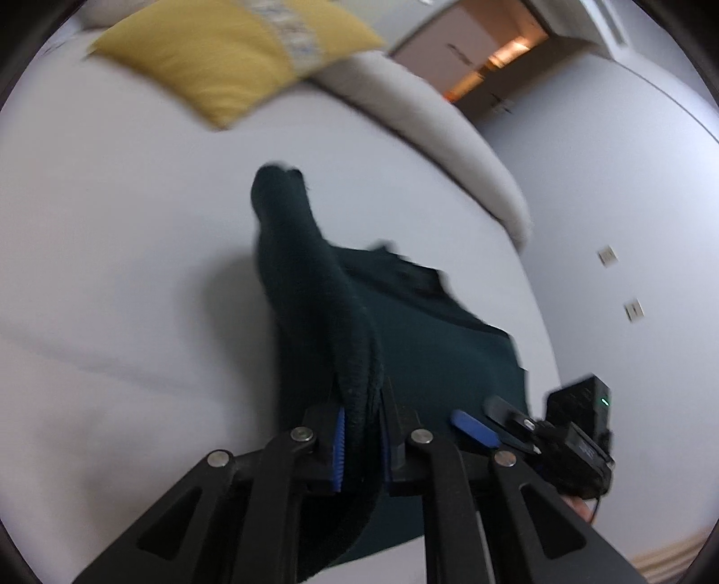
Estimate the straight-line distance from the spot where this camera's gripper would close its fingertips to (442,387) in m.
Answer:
0.149

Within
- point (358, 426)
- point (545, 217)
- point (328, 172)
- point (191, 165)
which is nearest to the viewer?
point (358, 426)

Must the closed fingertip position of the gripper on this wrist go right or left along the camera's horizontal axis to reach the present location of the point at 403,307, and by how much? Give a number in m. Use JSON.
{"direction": "right", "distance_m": 0.044}

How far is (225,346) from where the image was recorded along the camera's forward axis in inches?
6.41

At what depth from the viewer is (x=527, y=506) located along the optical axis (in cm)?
4.9

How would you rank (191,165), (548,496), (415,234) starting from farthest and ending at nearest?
1. (415,234)
2. (191,165)
3. (548,496)

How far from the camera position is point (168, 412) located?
0.122 metres

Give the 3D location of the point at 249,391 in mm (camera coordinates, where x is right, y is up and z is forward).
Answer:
(-70, -52, 161)

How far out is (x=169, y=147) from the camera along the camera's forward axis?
0.593 ft

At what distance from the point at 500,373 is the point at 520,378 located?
3.34 inches

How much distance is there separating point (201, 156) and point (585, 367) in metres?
1.473

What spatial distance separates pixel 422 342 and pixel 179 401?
8.48 inches

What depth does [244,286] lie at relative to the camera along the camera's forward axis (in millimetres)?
189

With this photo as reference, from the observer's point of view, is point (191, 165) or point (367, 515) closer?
point (367, 515)

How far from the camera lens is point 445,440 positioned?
0.241 ft

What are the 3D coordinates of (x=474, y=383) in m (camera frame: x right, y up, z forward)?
(0.128, -0.082, 0.281)

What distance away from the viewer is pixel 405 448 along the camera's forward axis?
0.244 ft

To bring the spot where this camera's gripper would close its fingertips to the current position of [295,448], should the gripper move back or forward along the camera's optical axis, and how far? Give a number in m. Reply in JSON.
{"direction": "back", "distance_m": 0.061}

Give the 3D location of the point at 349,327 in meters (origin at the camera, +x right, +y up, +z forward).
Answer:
(-0.004, -0.008, 0.122)

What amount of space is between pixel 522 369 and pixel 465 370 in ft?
0.668

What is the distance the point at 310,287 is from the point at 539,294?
4.747 feet

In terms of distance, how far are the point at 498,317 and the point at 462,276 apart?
110mm

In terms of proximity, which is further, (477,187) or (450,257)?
(477,187)

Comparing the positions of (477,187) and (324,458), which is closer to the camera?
(324,458)

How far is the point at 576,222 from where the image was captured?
106.2 centimetres

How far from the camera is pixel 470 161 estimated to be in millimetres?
591

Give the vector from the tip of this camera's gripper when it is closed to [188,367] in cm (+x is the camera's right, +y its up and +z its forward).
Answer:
(-10.3, 0.0, 1.1)
